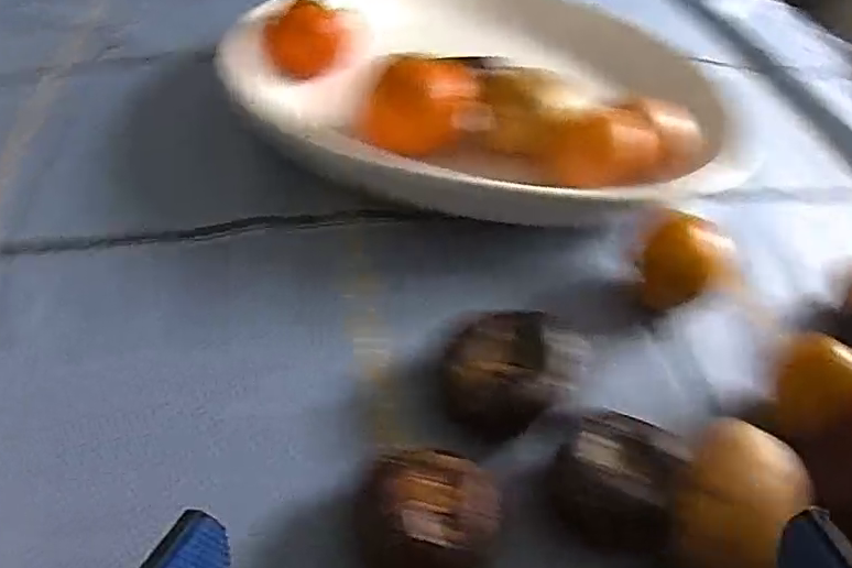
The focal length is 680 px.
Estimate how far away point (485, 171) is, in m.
0.290
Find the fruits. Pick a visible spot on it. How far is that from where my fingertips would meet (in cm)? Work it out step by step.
Where the fingertips would meet: at (501, 508), depth ≈ 13.1 cm
Fruits: at (622, 485), depth ≈ 17.7 cm
Forward = object depth − fingertip depth = 17.7 − 13.1 = 4.6 cm
Right of the fingertips ≈ 3.2 cm
Down from the fingertips ≈ 0.7 cm
Distance = √(forward² + right² + down²) = √(4.6² + 3.2² + 0.7²) = 5.6 cm
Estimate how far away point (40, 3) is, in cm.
37.9
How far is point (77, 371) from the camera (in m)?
0.187
